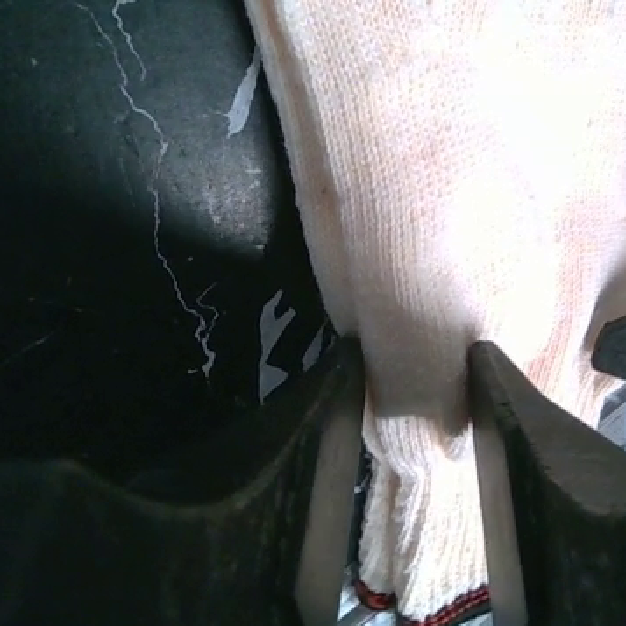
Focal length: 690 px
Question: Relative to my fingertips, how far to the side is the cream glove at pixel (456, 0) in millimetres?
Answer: Close to 7 millimeters to the right.

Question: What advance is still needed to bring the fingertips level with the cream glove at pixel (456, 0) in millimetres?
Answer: Close to 33 millimeters.

